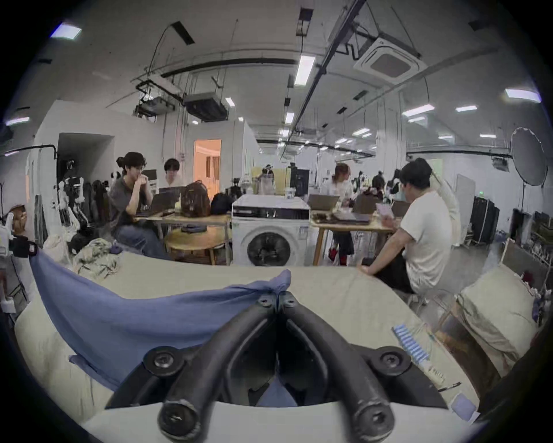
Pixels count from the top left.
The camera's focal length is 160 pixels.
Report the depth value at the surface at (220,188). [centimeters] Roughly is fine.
Approx. 579 centimeters
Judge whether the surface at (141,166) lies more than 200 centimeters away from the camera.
No
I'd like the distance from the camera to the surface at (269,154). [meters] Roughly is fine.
Approx. 7.24 meters
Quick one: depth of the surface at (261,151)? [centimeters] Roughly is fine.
Approx. 716 centimeters
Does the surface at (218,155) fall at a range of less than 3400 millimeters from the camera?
No
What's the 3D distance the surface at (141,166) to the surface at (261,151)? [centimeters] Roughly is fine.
Approx. 666 centimeters
